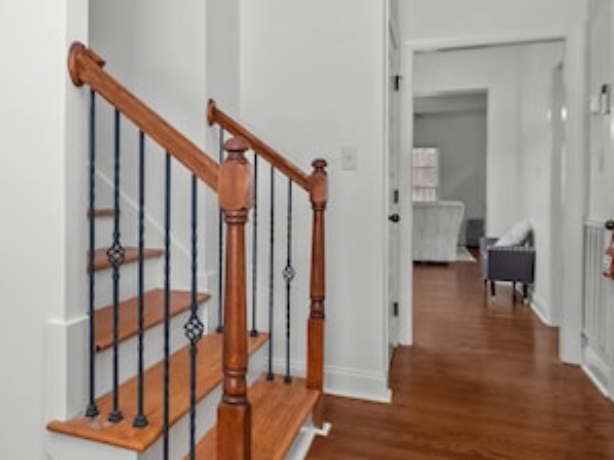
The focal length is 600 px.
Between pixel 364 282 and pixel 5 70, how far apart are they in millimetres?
2046

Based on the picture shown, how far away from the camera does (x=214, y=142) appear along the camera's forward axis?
248cm

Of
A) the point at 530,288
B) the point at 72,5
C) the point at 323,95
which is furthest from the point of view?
the point at 530,288

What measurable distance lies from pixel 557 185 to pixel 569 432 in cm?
238

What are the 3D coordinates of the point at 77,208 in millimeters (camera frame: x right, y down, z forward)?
(-642, -59, 1581)

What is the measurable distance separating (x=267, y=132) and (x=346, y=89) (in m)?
0.44

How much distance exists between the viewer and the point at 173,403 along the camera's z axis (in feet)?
5.85

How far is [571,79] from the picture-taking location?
388cm

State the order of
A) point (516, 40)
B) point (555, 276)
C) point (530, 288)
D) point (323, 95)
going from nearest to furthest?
point (323, 95)
point (516, 40)
point (555, 276)
point (530, 288)

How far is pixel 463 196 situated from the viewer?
1128 cm

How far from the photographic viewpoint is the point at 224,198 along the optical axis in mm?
1424

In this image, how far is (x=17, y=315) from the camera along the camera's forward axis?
1584 millimetres

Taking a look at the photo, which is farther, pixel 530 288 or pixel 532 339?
pixel 530 288

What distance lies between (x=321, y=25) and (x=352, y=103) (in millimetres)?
421

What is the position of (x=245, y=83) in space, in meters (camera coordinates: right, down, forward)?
(-0.34, -0.78, 3.13)

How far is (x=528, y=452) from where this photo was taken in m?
2.60

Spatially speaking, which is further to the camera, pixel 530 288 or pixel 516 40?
pixel 530 288

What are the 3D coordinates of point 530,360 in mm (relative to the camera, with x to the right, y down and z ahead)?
(1256, 752, 3968)

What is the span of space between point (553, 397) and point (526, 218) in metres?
3.58

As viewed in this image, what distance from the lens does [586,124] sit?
12.5 feet

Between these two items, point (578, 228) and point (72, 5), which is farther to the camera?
point (578, 228)

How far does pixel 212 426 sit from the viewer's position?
6.78ft

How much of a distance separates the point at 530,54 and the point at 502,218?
2.77 meters
